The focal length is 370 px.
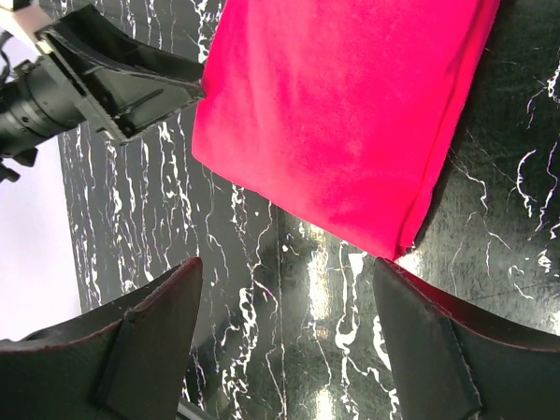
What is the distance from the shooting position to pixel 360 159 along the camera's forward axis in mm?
258

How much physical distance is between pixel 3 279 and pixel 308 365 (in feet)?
2.22

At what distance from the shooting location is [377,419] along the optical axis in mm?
313

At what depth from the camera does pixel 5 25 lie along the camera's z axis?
288mm

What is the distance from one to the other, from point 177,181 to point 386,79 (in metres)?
0.31

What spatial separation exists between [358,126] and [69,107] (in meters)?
0.25

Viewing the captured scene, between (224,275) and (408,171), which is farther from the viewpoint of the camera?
(224,275)

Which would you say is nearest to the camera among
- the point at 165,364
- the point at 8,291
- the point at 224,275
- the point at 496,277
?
the point at 165,364

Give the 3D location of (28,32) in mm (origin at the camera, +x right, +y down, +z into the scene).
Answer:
(-193, -136, 287)

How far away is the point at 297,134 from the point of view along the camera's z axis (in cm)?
28.4

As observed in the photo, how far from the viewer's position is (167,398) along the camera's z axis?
0.11 m

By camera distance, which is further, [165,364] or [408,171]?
[408,171]

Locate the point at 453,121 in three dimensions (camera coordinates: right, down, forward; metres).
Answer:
(0.110, -0.056, 0.229)

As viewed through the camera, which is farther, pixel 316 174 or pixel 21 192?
pixel 21 192

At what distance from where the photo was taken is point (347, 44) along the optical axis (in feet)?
0.81

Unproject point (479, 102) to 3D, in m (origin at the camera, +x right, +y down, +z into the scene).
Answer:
(0.127, -0.069, 0.230)

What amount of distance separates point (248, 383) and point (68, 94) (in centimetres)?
35.4

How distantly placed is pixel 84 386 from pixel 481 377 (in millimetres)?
72

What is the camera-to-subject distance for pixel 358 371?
32.0cm

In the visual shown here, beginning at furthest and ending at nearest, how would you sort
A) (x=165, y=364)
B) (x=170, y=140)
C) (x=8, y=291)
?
(x=8, y=291)
(x=170, y=140)
(x=165, y=364)

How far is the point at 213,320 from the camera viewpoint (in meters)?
0.46

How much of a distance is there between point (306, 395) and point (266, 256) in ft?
0.48

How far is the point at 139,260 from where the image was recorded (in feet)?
1.88
